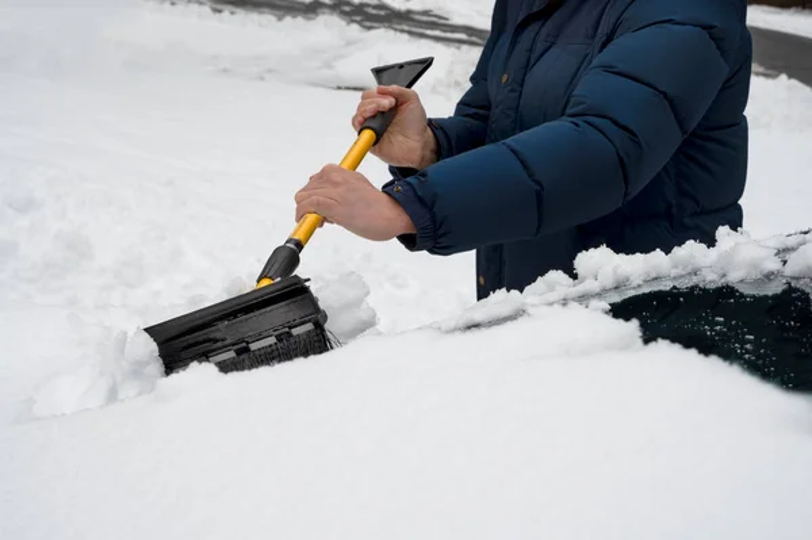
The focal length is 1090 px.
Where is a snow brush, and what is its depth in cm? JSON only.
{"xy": [275, 287], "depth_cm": 166.9}
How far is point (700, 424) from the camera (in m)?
1.207
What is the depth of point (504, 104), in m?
1.834
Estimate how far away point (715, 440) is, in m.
1.191
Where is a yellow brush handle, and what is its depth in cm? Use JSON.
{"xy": [313, 218], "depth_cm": 193.5}
